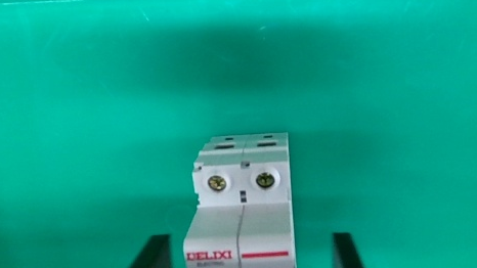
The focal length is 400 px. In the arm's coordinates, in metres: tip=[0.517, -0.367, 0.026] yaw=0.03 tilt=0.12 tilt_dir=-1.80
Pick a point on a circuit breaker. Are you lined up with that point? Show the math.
Circuit breaker: at (242, 242)
Going straight down, the gripper lands at: (250, 250)
Gap right in the image ≈ 0.001 m
Gap up in the image ≈ 0.024 m
Image right, in the arm's axes = (cos(yaw), sin(yaw)) = (cos(0.03), sin(0.03)) = (1.000, 0.030)
Image up, in the arm's axes = (-sin(yaw), cos(yaw)) = (-0.030, 1.000)
Move = gap right * image right + gap up * image up = 0.001 * (1.000, 0.030) + 0.024 * (-0.030, 1.000) = (0.000, 0.024) m
Target = tip + move = (0.517, -0.367) + (0.000, 0.024) = (0.517, -0.343) m
Distance to move = sqrt(0.000^2 + 0.024^2) = 0.024 m
Lined up (within 0.02 m)? 0.024 >= 0.02, so no
